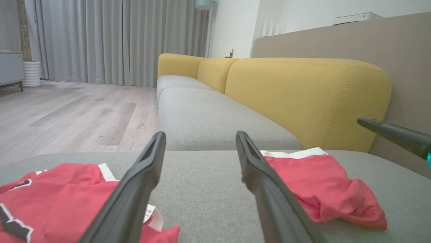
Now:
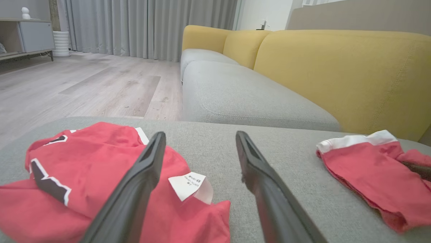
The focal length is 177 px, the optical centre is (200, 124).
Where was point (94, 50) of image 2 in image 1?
[68, 79]
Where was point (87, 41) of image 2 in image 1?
[60, 70]
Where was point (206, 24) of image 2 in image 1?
[180, 52]
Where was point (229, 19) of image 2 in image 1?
[201, 47]
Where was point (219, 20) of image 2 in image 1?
[192, 47]
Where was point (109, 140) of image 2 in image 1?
[72, 179]
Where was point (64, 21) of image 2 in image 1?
[36, 51]
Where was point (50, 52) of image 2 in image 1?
[19, 82]
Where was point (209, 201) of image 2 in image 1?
[160, 229]
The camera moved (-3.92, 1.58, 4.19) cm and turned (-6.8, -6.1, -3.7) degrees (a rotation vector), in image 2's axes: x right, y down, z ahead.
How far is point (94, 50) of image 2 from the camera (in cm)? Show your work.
Match in image 1: (68, 79)
Lens distortion: small
Corrected for the turn = (68, 79) rotated by (6.8, 6.1, 3.7) degrees = (94, 52)
Shift in y = 52 - 50 = 2 px, too small to triangulate
Depth ≈ 316.5 cm
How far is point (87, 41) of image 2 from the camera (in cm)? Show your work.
Match in image 1: (60, 70)
Lens distortion: small
Corrected for the turn = (60, 70) rotated by (6.8, 6.1, 3.7) degrees = (87, 43)
Shift in y = 43 - 41 = 2 px, too small to triangulate
Depth ≈ 308.5 cm
